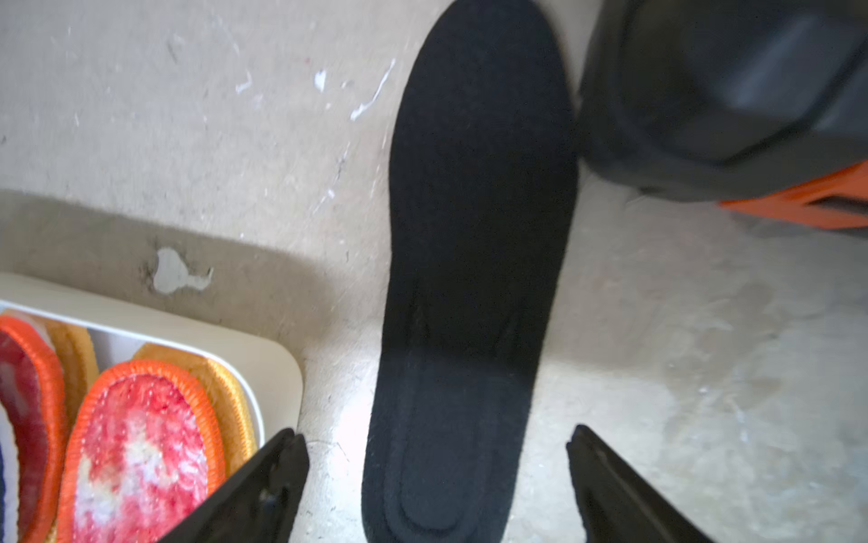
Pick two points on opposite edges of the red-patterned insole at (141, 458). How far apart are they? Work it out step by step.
Real span ≈ 5.0 cm
Edges: (80, 460), (205, 457)
Apparent span = √((205 - 80)² + (460 - 457)²) = 125 px
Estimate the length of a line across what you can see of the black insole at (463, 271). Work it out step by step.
Real span ≈ 7.2 cm
Edges: (391, 265), (556, 279)
Apparent span = √((556 - 391)² + (279 - 265)²) = 166 px
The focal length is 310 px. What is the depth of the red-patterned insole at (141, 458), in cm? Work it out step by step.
Distance from the camera = focal length · real span / apparent span = 310 · 5.0 / 125 = 12.4 cm
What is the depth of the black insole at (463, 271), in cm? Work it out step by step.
Distance from the camera = focal length · real span / apparent span = 310 · 7.2 / 166 = 13.4 cm
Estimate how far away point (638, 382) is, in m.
0.13
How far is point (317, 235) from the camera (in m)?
0.14
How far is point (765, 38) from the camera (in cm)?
5.8
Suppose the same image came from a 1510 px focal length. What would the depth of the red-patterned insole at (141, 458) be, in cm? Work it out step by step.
Distance from the camera = focal length · real span / apparent span = 1510 · 5.0 / 125 = 60.4 cm
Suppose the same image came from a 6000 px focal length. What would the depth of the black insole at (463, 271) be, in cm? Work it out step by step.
Distance from the camera = focal length · real span / apparent span = 6000 · 7.2 / 166 = 260.2 cm
